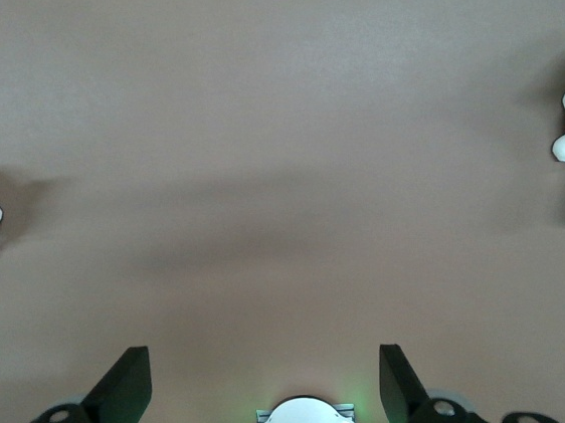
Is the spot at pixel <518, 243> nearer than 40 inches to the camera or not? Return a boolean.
true

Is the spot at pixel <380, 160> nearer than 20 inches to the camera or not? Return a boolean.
false

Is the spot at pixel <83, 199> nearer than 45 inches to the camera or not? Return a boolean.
true

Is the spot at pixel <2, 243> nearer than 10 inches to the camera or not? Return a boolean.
false

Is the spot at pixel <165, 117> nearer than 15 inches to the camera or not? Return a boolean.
false

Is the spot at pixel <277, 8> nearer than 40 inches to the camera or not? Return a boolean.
true

